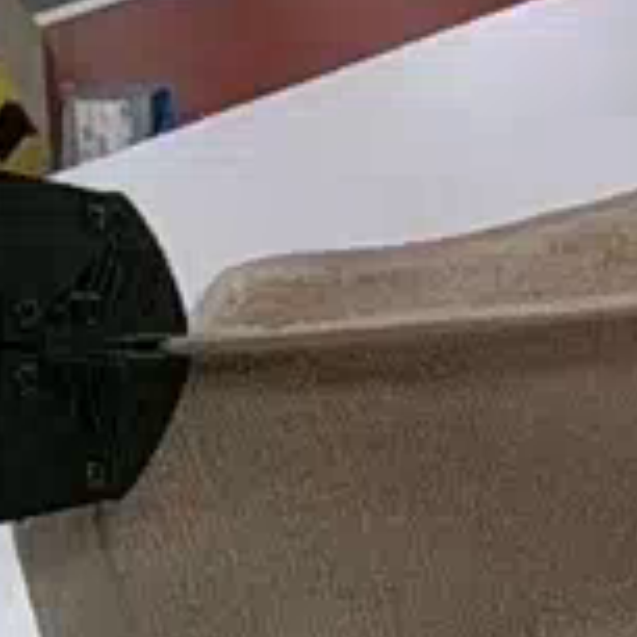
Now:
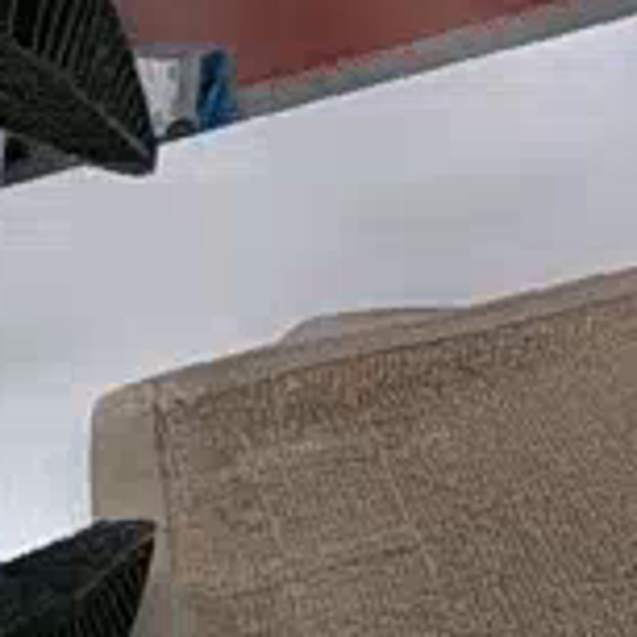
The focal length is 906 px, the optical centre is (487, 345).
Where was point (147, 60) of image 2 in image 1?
[98, 103]
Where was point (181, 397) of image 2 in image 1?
hidden
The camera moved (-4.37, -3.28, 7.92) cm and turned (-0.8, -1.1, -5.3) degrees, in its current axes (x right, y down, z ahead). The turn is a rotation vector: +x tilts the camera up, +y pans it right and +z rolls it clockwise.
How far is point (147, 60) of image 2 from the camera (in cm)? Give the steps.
Same point in image 1: (98, 103)
Lens distortion: small
With the camera's turn undone = (98, 103) rotated by (0.8, 1.1, 5.3) degrees = (141, 57)
Disparity in x = 141 − 147 = -6 px, too small to triangulate
Depth by eye ≈ 180.0 cm
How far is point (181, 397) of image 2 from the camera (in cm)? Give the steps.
Same point in image 1: hidden, so can't triangulate
Depth by eye ≈ 25.1 cm
